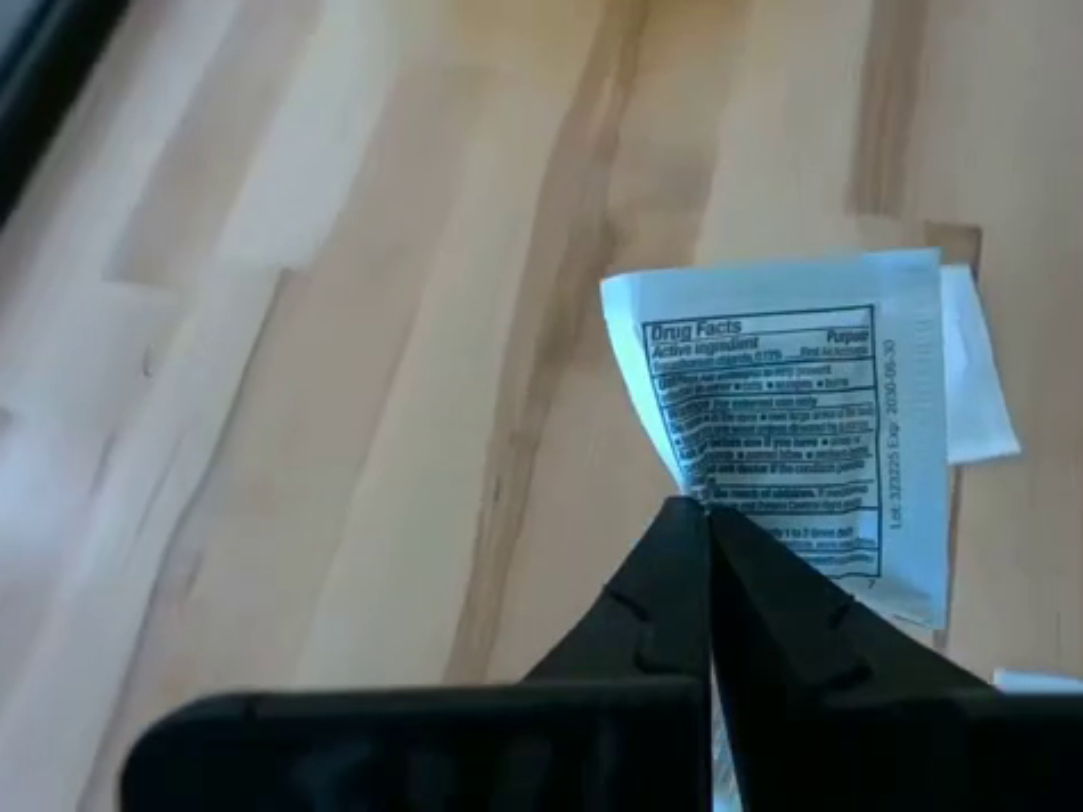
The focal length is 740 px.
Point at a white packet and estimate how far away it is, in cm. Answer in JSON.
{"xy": [780, 359], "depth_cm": 10.6}
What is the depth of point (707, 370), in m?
0.11
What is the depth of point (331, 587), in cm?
21.9
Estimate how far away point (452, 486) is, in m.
0.22
